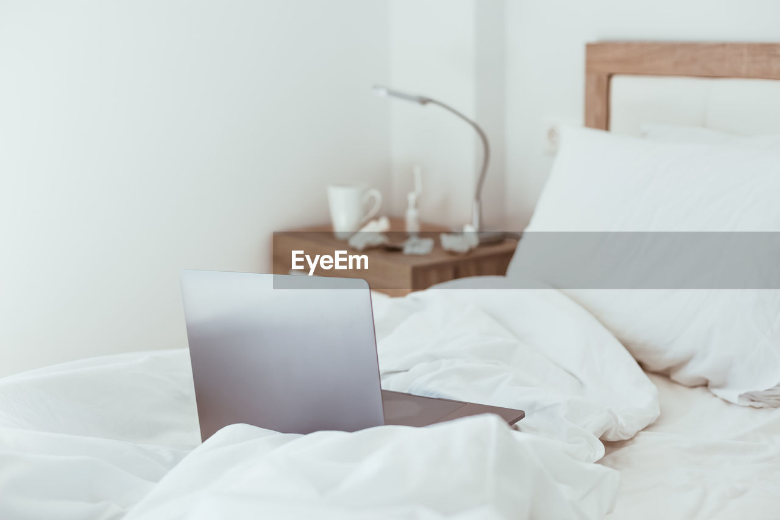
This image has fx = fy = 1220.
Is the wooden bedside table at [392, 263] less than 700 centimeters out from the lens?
yes
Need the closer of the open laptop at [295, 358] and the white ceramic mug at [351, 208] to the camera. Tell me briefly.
The open laptop, it seems.
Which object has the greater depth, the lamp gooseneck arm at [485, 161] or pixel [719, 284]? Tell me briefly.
The lamp gooseneck arm at [485, 161] is further.
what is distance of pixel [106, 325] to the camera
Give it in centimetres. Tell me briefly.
Looks like 284 centimeters.
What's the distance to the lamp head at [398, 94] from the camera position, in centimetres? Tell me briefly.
About 283 centimeters from the camera.
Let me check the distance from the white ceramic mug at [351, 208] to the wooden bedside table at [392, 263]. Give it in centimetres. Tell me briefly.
Close to 28 centimeters.
